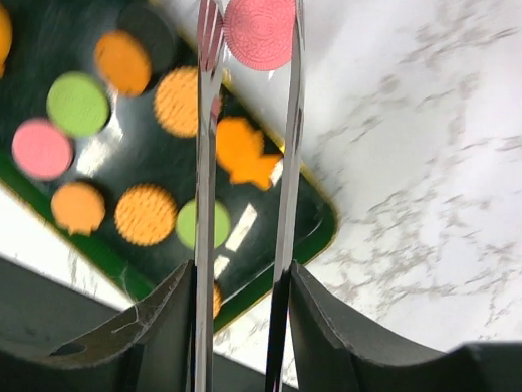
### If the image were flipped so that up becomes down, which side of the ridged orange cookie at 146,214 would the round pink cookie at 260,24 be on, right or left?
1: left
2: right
2

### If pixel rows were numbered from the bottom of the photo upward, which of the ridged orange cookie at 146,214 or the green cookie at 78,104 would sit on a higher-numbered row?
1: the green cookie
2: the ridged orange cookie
1

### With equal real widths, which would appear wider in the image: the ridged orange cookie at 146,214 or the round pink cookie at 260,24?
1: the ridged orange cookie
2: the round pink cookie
2

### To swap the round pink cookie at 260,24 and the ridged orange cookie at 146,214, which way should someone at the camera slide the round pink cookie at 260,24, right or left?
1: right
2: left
2

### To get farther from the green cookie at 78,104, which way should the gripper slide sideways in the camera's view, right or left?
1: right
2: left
1

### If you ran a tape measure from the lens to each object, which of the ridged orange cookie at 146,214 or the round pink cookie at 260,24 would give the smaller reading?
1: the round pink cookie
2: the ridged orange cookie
1

